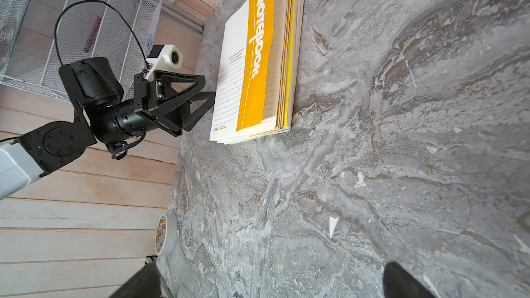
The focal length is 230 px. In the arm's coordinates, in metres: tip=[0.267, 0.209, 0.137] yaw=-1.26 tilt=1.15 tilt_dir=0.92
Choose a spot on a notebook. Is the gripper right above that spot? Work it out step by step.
Notebook: pixel (249, 64)
Where the gripper would land: (410, 264)
Error right in the image ≈ -0.163 m
Error up in the image ≈ 0.251 m
Image right, in the arm's axes = (cos(yaw), sin(yaw)) = (cos(-1.26), sin(-1.26)) = (0.306, -0.952)
Image up, in the arm's axes = (-sin(yaw), cos(yaw)) = (0.952, 0.306)
Move = error right × image right + error up × image up = -0.163 × (0.306, -0.952) + 0.251 × (0.952, 0.306) = (0.189, 0.232) m
Target = tip + move = (0.267, 0.209) + (0.189, 0.232) = (0.456, 0.441) m
Length of the move = √(0.189² + 0.232²) = 0.299 m
Lined up (within 0.02 m)? 0.299 ≥ 0.02, so no
